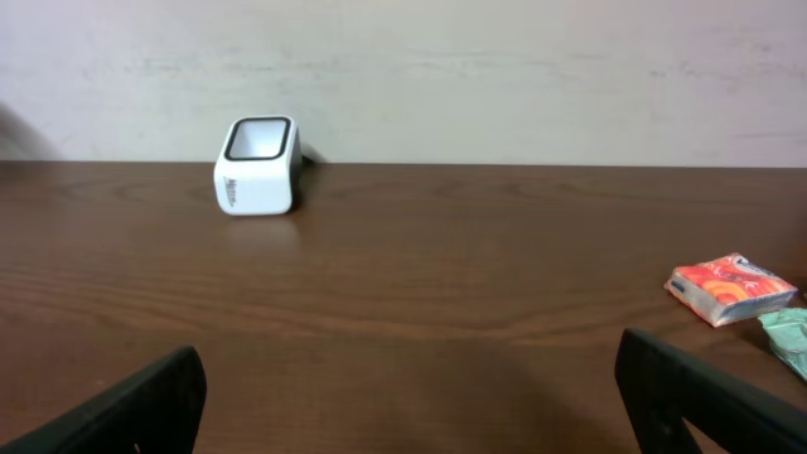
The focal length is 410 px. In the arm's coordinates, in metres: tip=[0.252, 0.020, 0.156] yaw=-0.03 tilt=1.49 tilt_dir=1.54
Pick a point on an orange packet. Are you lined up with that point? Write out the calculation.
Orange packet: at (726, 289)
Spot straight below the gripper: below the picture
Offset right in the picture ~ 0.252 m
Offset up in the picture ~ 0.189 m
Picture right, in the arm's axes = (cos(yaw), sin(yaw)) = (cos(-0.03), sin(-0.03)) = (1.000, -0.030)
Picture up, in the arm's axes = (-sin(yaw), cos(yaw)) = (0.030, 1.000)
Move = offset right * picture right + offset up * picture up = 0.252 * (1.000, -0.030) + 0.189 * (0.030, 1.000) = (0.258, 0.181) m
Target = tip + move = (0.252, 0.020) + (0.258, 0.181) = (0.510, 0.201) m
Length of the move = sqrt(0.258**2 + 0.181**2) = 0.315 m
Lined up (within 0.02 m)? 0.315 >= 0.02, so no
